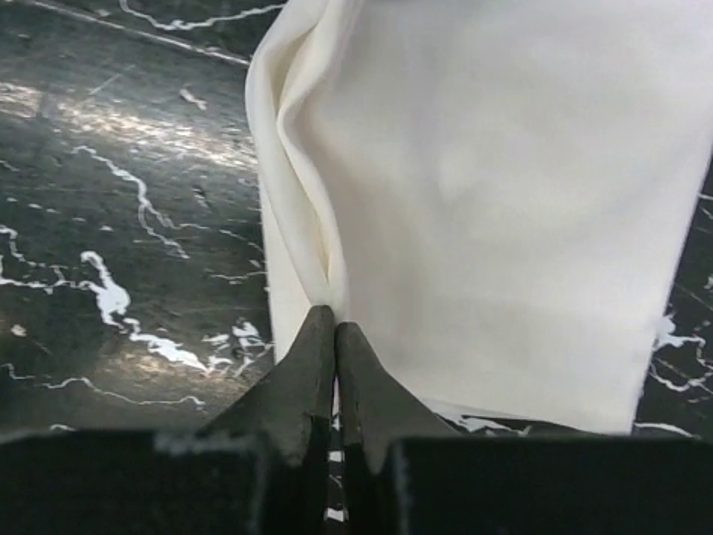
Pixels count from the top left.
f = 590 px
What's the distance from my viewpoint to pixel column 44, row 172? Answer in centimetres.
16.2 cm.
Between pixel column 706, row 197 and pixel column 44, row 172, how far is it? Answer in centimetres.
19.1 cm.
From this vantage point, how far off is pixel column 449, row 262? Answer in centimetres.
17.2 cm.
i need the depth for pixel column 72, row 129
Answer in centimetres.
16.0 cm.
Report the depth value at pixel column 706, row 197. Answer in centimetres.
17.5 cm.
